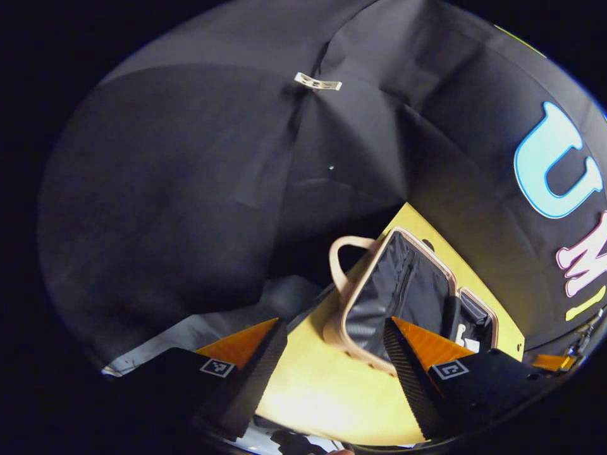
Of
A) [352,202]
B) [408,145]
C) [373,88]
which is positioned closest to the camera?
[373,88]

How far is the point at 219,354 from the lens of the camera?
81 millimetres

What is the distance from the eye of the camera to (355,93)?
0.356 m

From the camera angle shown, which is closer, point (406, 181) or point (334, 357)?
point (334, 357)

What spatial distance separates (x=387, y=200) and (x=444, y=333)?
49.2 centimetres

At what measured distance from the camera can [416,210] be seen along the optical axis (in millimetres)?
604

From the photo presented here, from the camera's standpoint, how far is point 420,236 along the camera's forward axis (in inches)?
21.37

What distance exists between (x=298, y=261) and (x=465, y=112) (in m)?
0.878

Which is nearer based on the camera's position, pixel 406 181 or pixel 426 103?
pixel 426 103

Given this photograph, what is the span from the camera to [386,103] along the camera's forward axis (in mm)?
386

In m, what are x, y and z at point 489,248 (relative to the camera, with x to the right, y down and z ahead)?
(0.579, 0.073, 0.442)

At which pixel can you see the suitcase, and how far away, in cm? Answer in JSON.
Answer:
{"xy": [401, 290], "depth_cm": 32.5}

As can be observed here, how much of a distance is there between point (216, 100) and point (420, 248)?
52.6 centimetres

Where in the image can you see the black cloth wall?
(198, 189)

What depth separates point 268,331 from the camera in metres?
0.118

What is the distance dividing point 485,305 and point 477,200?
34.4 centimetres

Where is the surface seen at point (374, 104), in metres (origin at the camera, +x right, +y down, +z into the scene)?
(0.153, -0.341, 0.387)

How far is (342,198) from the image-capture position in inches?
24.52

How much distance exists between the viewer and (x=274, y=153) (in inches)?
16.40
